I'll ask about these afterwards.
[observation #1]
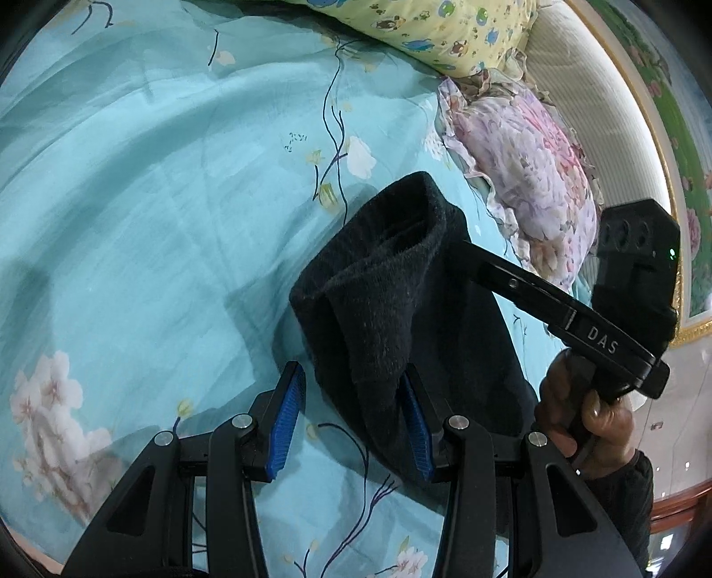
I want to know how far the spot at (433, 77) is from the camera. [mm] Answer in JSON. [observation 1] {"answer_mm": 251}
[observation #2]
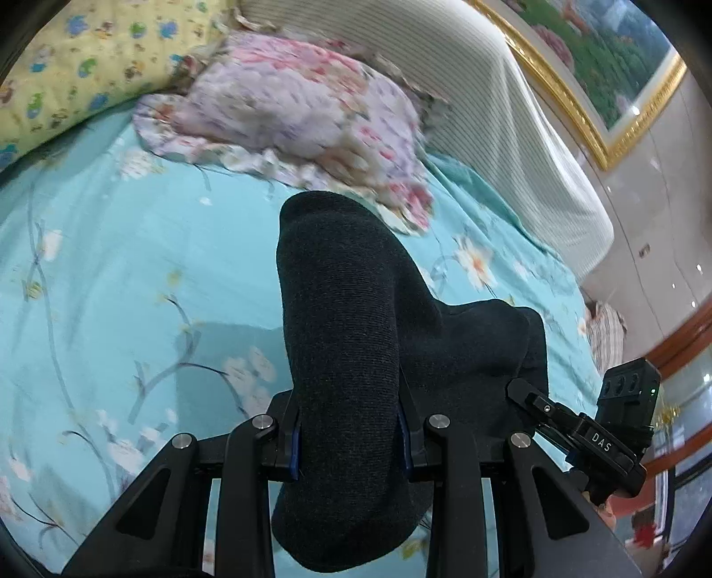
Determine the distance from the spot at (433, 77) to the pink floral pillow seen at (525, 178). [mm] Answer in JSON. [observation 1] {"answer_mm": 186}
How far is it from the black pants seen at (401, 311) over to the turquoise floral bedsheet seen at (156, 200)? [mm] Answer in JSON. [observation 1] {"answer_mm": 97}
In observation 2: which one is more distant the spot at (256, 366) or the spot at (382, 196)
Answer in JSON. {"answer": "spot at (382, 196)"}
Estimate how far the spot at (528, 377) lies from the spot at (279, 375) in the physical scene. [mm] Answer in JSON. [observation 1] {"answer_mm": 321}
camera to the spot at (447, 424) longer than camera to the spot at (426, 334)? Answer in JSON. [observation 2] {"answer": false}
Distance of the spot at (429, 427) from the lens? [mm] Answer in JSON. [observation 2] {"answer_mm": 80}
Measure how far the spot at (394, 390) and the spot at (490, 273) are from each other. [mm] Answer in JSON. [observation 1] {"answer_mm": 83}
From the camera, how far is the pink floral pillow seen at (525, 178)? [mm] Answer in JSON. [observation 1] {"answer_mm": 300}
